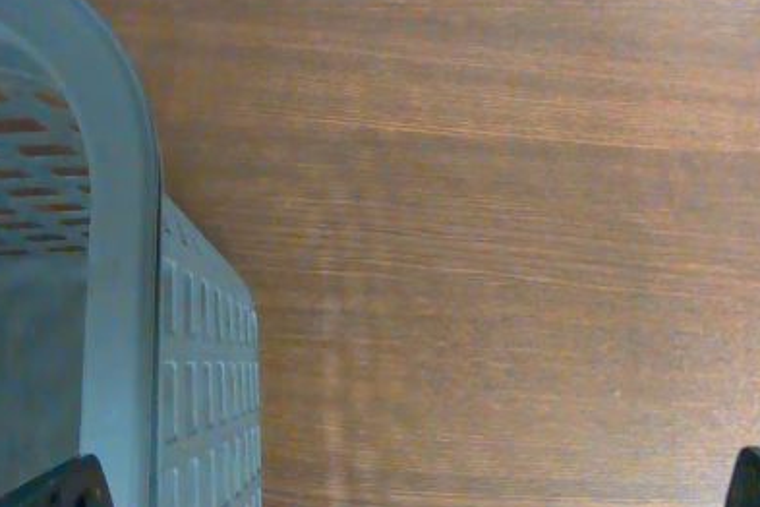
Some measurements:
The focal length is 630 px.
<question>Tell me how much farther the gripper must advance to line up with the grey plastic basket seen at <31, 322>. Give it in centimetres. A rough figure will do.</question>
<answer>30 centimetres</answer>
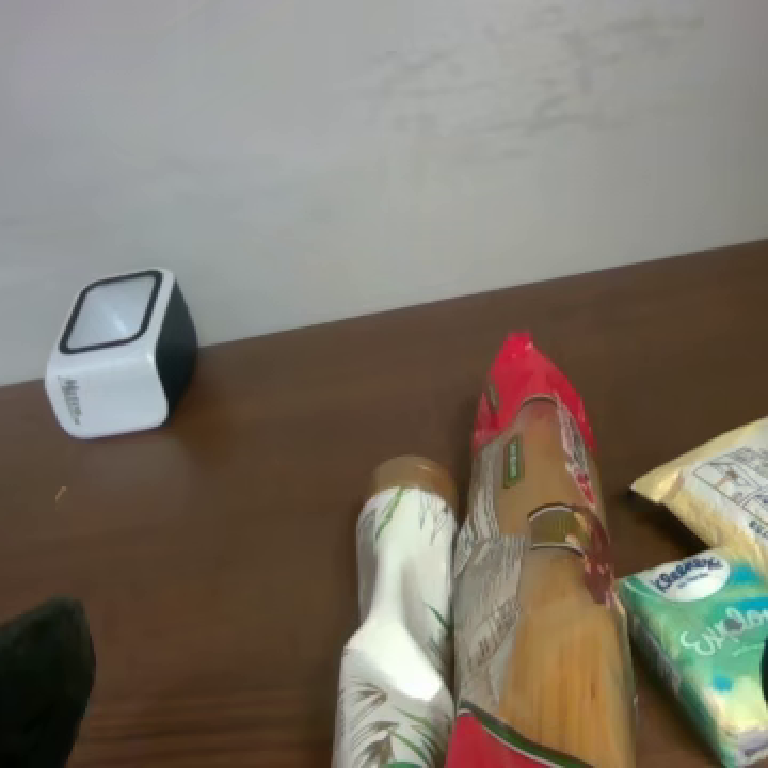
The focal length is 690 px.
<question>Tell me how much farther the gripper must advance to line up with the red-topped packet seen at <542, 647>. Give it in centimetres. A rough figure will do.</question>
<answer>9 centimetres</answer>
